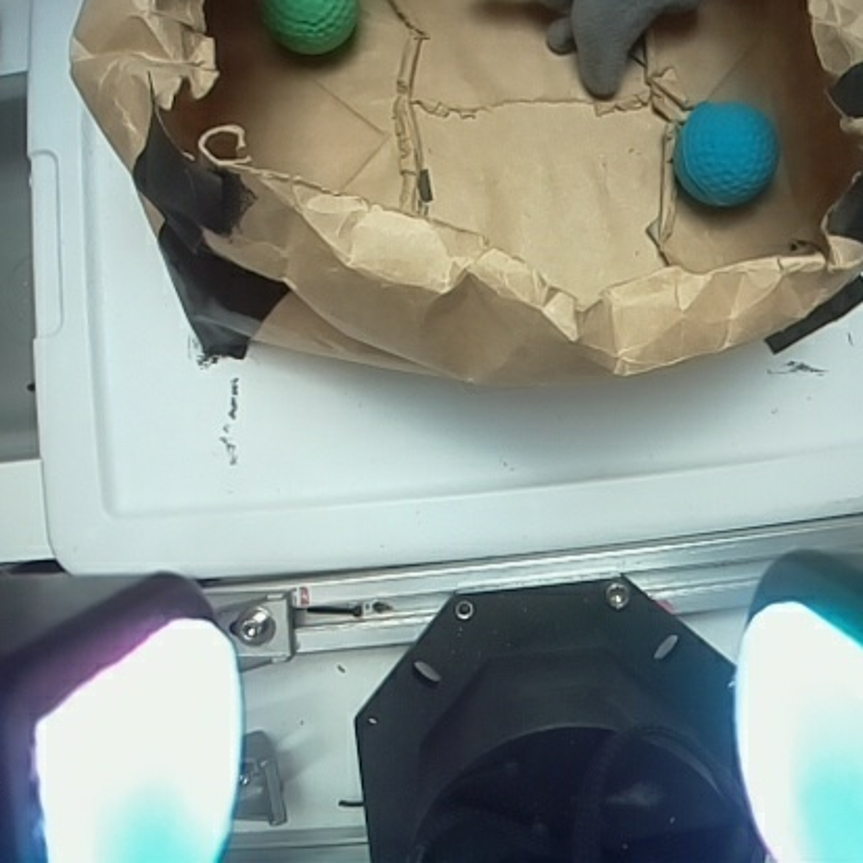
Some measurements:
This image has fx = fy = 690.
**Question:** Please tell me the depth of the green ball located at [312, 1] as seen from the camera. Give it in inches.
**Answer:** about 10.3 in

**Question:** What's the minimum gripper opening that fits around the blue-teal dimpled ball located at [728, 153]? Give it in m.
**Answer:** about 0.040 m

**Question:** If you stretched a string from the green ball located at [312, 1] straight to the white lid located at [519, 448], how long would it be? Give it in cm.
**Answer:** about 19.5 cm

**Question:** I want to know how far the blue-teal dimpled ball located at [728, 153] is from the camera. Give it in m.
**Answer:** about 0.262 m

